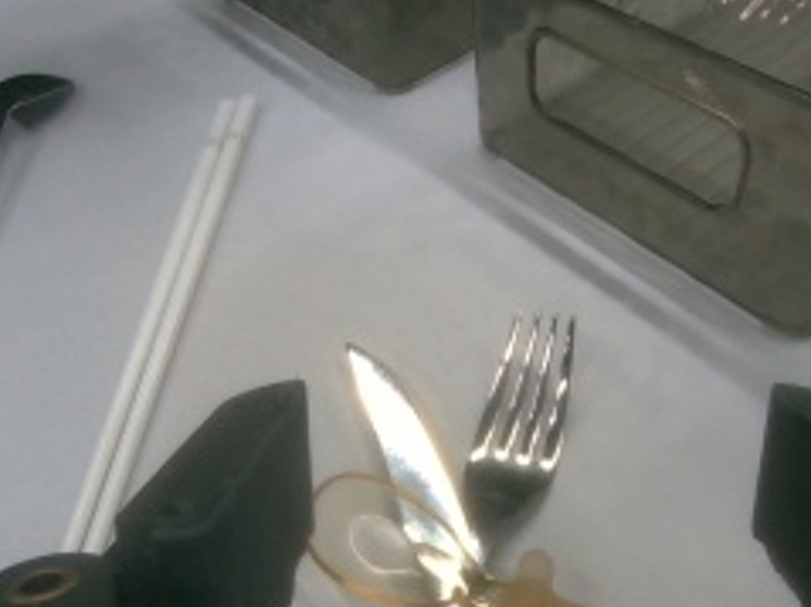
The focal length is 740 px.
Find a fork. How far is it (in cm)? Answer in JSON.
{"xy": [514, 452], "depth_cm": 20.6}
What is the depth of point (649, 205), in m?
0.239
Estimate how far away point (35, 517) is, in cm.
20.6
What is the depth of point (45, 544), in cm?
20.0
